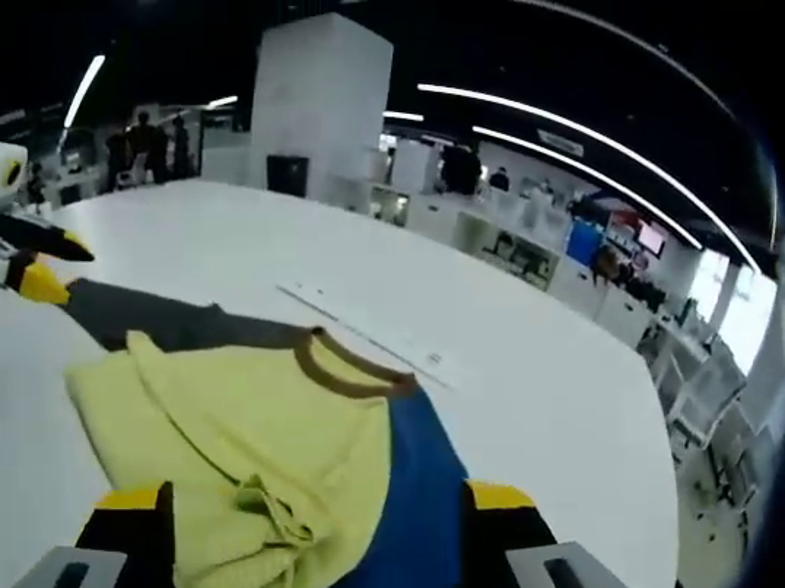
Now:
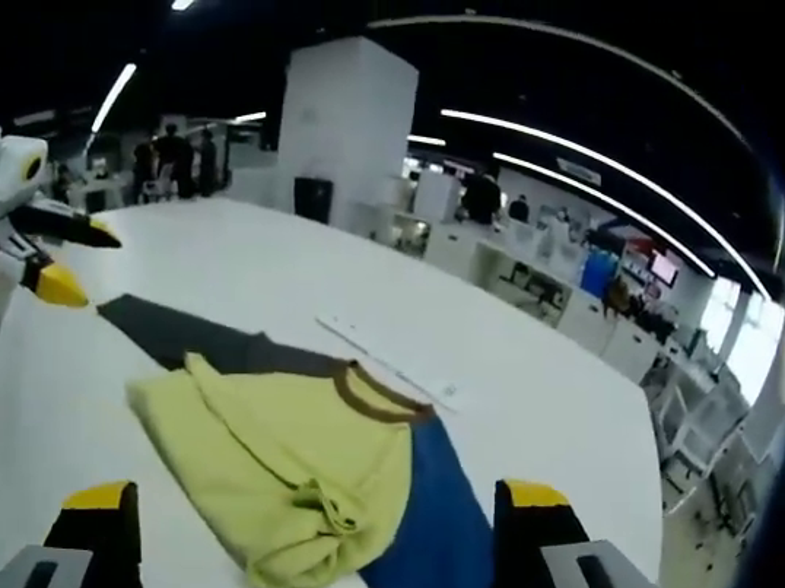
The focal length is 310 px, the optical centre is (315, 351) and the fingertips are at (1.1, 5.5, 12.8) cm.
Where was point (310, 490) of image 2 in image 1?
[251, 490]
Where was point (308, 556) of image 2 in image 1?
[254, 575]
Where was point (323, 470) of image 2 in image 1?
[276, 460]
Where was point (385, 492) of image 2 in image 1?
[356, 486]
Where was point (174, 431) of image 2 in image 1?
[106, 419]
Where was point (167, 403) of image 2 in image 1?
[101, 388]
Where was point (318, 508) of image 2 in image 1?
[264, 512]
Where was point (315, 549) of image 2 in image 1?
[263, 565]
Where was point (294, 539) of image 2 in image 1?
[236, 551]
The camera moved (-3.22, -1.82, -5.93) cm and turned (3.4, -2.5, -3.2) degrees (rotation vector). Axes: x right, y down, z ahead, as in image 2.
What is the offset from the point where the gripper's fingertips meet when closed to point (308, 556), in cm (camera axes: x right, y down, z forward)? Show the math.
Same point in image 1: (254, 575)
Lens distortion: too large to triangulate
Depth by eye: about 19.8 cm
Right of the camera: about -0.5 cm
Down from the camera: about 15.6 cm
Offset = (right, down, depth) - fingertips = (-0.5, 15.6, 19.8) - (1.1, 5.5, 12.8) = (-1.6, 10.1, 7.0) cm
Between the fingers? no
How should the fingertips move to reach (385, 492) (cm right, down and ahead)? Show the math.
Same point in image 1: (356, 486)
Lens distortion: too large to triangulate
Depth by eye: about 26.0 cm
Right of the camera: about 6.5 cm
Down from the camera: about 13.0 cm
Offset = (right, down, depth) - fingertips = (6.5, 13.0, 26.0) - (1.1, 5.5, 12.8) = (5.4, 7.5, 13.2) cm
Between the fingers? no
